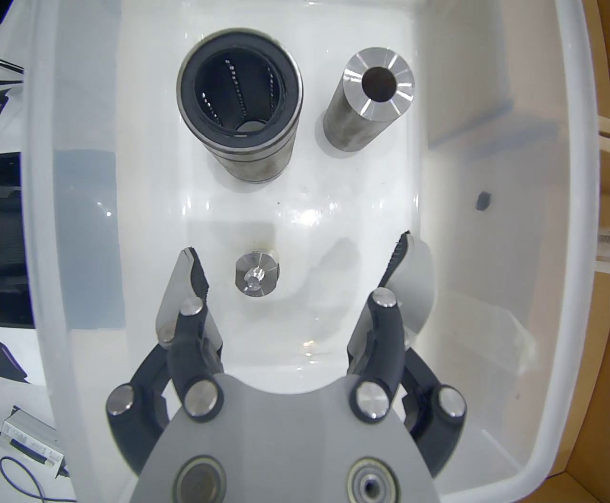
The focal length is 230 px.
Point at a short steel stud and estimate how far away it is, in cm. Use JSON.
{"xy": [255, 280], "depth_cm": 11.9}
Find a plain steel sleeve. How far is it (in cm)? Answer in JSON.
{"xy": [366, 101], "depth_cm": 11.2}
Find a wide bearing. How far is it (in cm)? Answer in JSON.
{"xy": [240, 104], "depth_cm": 13.1}
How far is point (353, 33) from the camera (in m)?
0.157
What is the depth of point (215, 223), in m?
0.162
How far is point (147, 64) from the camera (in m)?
0.148
